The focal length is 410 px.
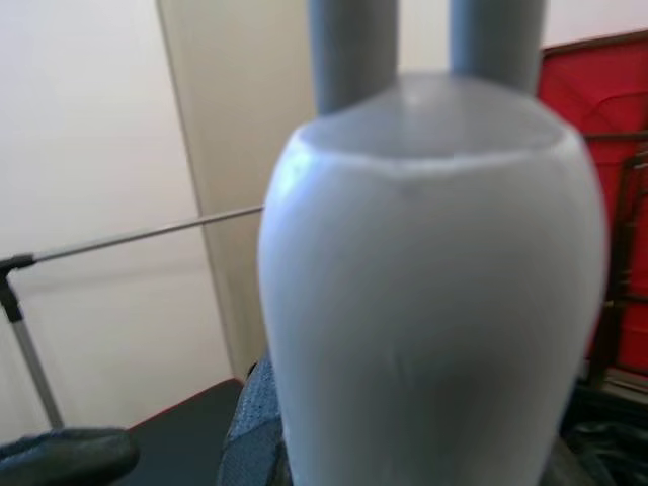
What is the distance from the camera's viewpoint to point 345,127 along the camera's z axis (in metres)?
0.066

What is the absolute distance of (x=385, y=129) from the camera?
6.3 centimetres

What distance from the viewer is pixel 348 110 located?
0.221 feet

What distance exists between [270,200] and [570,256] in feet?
0.156

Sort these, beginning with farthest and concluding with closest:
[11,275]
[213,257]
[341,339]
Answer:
[213,257], [11,275], [341,339]

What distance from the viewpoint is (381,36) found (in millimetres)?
64

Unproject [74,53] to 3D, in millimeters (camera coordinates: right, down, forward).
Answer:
(-498, -361, 809)

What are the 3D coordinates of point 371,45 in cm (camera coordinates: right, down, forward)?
(0.7, -2.9, 6.3)

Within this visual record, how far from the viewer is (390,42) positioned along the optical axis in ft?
0.219

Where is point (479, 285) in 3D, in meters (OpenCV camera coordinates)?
(0.020, 0.007, 0.055)

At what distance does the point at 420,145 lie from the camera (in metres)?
0.061

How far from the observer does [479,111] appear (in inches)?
2.76

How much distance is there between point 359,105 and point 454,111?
1.6 centimetres

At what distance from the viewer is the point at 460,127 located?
0.212 feet

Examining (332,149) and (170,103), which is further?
(170,103)

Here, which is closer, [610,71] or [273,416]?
[273,416]

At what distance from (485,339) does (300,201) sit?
0.032 metres

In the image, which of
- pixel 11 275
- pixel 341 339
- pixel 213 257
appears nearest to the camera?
pixel 341 339

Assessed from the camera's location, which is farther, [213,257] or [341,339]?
[213,257]

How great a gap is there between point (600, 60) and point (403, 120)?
1074 millimetres

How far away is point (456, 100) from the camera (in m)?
0.071
